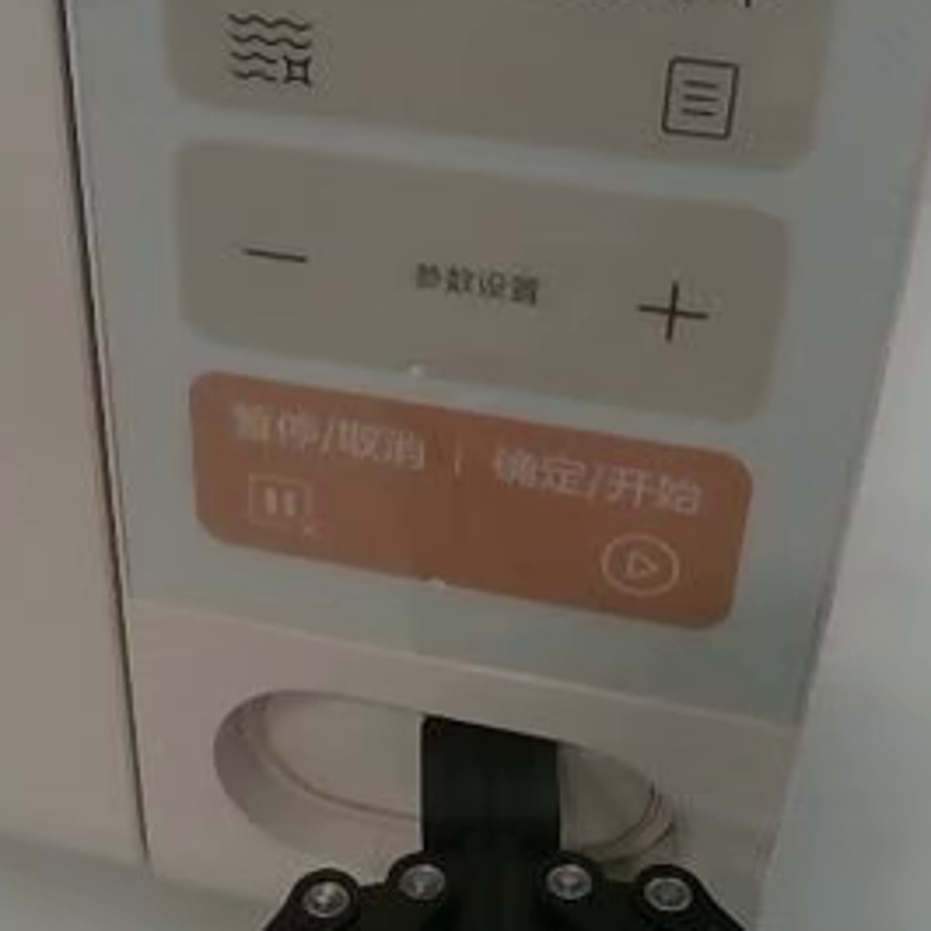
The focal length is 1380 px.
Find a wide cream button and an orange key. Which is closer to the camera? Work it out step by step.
Wide cream button: at (337, 764), depth ≈ 18.0 cm
Orange key: at (467, 505), depth ≈ 14.5 cm
Comparison: 14.5 < 18.0
Closer: orange key
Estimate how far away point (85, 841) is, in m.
0.189
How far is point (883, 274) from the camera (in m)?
0.121
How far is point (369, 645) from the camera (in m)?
0.158
